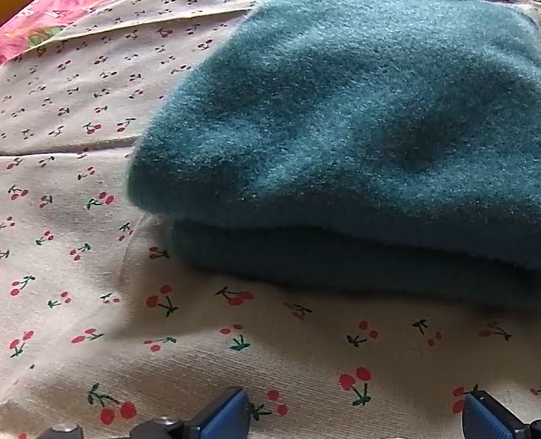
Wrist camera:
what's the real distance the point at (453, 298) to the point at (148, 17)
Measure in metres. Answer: Around 0.430 metres.
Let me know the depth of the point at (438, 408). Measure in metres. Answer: Somewhere near 0.157 metres.
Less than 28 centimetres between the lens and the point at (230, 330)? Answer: yes
